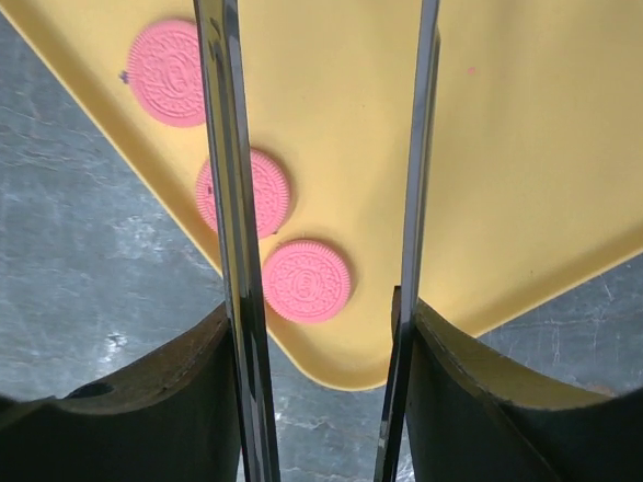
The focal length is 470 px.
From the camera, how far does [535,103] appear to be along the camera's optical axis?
0.198 meters

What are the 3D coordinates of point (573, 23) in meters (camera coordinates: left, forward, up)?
(-0.101, 0.185, 0.087)

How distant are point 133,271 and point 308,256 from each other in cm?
9.7

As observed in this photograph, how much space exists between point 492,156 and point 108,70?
0.175 meters

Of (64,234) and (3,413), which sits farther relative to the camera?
(64,234)

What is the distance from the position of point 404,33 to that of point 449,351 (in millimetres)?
147

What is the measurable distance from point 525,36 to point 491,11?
0.68 inches

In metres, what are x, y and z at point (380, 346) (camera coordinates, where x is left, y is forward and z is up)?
(-0.031, 0.247, -0.056)

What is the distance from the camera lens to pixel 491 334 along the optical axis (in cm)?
24.4

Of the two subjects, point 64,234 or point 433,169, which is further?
point 64,234

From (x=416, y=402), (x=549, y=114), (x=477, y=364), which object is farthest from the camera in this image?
(x=549, y=114)

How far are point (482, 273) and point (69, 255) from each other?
8.41 inches

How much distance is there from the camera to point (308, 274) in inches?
9.11

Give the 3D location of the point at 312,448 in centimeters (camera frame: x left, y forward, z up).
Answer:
(0.5, 28.4, -12.6)

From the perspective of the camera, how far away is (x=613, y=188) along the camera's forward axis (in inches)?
8.14

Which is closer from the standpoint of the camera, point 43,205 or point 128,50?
point 128,50

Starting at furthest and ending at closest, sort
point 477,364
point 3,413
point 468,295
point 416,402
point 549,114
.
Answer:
point 468,295 > point 549,114 > point 416,402 > point 477,364 > point 3,413

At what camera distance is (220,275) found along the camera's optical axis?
24.7cm

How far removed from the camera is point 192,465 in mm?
81

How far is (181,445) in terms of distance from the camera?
0.075 metres

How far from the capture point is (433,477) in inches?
3.76

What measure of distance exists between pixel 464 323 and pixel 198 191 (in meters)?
0.144

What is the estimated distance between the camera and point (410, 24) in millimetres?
192
